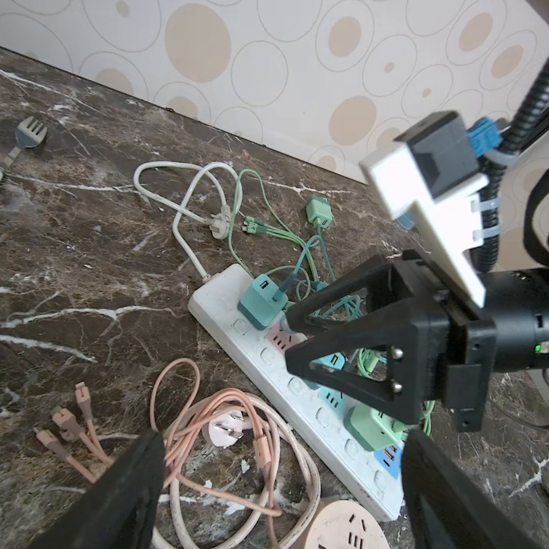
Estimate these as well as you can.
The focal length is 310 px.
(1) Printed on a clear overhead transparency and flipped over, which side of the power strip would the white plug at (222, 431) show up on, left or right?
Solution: right
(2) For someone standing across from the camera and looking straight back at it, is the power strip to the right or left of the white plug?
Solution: left
